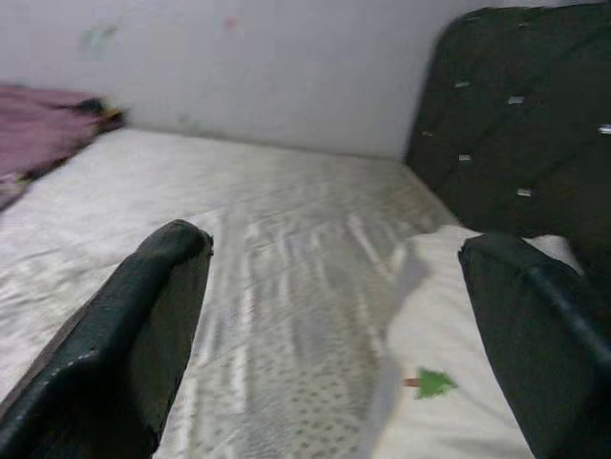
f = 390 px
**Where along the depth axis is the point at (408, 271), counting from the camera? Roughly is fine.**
around 70 cm

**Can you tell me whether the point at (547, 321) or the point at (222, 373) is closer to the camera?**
the point at (547, 321)

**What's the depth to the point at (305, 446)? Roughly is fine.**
around 45 cm

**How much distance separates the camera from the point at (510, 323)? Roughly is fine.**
around 8 cm

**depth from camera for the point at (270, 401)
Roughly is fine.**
around 50 cm

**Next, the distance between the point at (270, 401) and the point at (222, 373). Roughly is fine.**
around 8 cm

